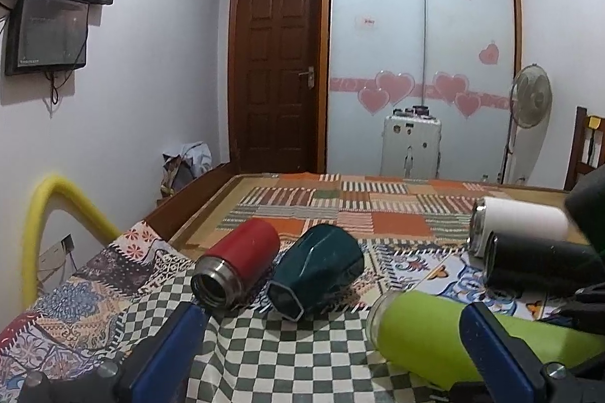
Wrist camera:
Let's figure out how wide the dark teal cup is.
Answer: Roughly 0.060 metres
